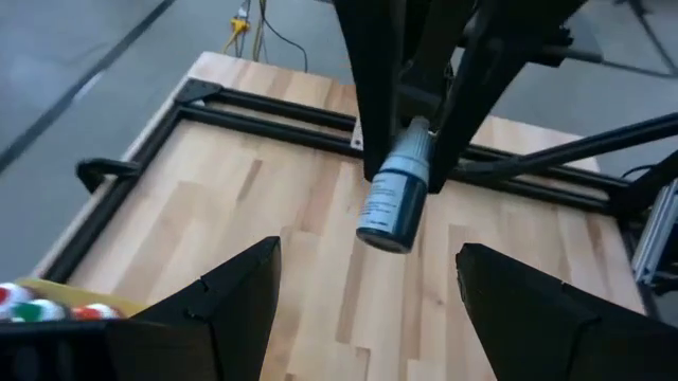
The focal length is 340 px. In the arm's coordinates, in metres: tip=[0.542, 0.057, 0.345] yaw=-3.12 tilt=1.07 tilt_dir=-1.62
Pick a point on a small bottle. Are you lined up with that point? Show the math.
Small bottle: pixel (40, 310)
Going straight down, the gripper lands at: (373, 253)
Error right in the image ~ -0.237 m
Error up in the image ~ 0.055 m (as if seen from straight overhead; perspective puts the point's pixel below the landing spot)
Image right, in the arm's axes = (cos(yaw), sin(yaw)) = (cos(-3.12), sin(-3.12)) = (-1.000, -0.022)
Image up, in the arm's axes = (-sin(yaw), cos(yaw)) = (0.022, -1.000)
Move = error right * image right + error up * image up = -0.237 * (-1.000, -0.022) + 0.055 * (0.022, -1.000) = (0.238, -0.050) m
New position = tip + move = (0.542, 0.057) + (0.238, -0.050) = (0.780, 0.007) m
Length of the move = sqrt(0.238**2 + (-0.050)**2) = 0.243 m
Lined up (within 0.02 m)? 0.243 >= 0.02, so no
